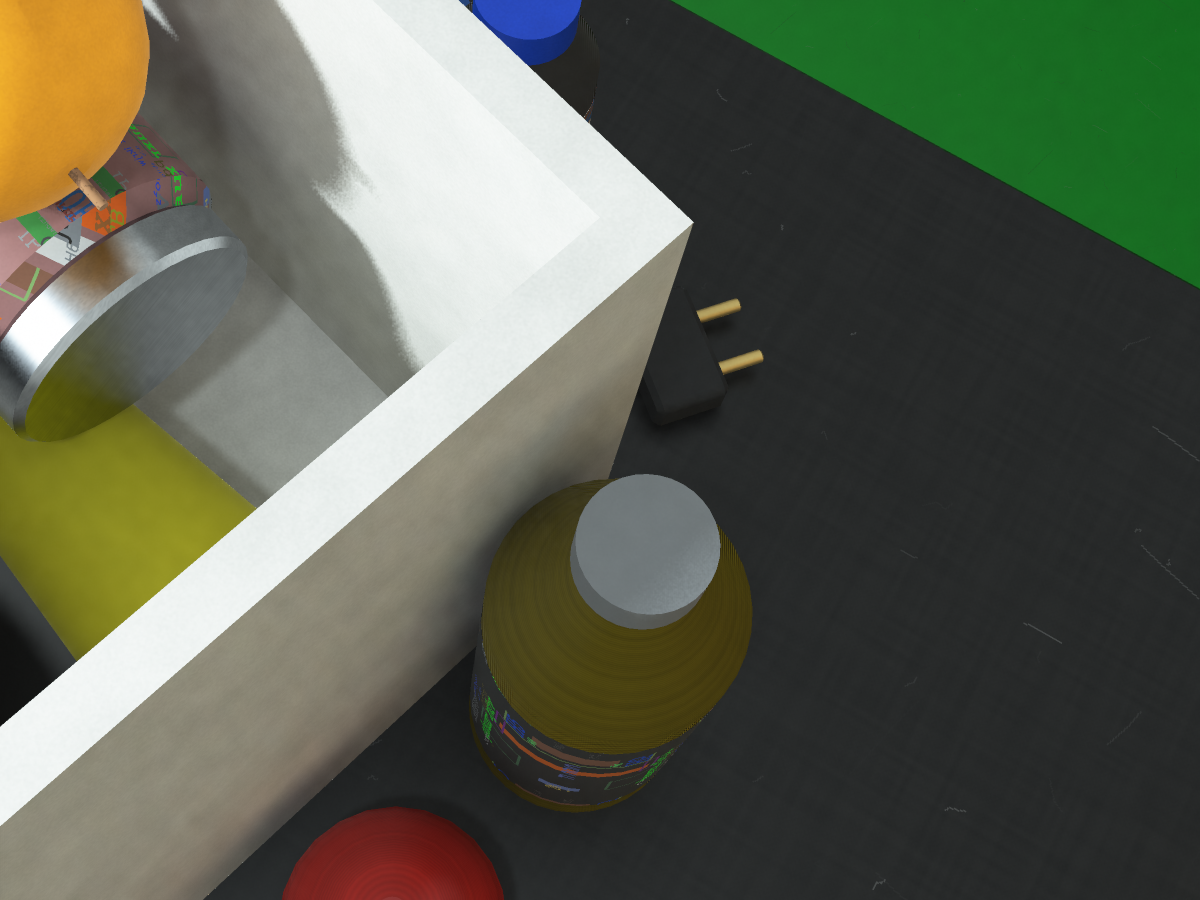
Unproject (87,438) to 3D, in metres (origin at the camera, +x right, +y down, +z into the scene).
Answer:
(-0.137, -0.003, 0.457)

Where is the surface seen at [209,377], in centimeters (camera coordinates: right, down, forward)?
(-12.2, -2.3, 53.5)

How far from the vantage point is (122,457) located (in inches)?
17.96

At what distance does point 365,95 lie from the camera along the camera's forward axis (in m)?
0.374

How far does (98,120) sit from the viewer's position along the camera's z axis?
0.359 meters

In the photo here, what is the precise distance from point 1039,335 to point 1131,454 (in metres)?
0.050

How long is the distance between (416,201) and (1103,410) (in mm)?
273

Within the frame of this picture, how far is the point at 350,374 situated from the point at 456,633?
0.352ft

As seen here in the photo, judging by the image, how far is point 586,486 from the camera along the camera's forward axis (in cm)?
40.5

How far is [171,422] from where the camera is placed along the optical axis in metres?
0.529

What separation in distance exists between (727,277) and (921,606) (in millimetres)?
125

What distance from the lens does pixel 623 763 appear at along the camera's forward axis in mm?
421

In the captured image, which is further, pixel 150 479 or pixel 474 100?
pixel 150 479

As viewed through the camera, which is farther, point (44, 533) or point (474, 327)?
point (44, 533)

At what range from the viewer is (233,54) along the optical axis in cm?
42.3

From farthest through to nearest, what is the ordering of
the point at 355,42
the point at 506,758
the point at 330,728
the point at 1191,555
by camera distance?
the point at 1191,555
the point at 506,758
the point at 330,728
the point at 355,42

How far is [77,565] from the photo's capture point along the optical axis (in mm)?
446
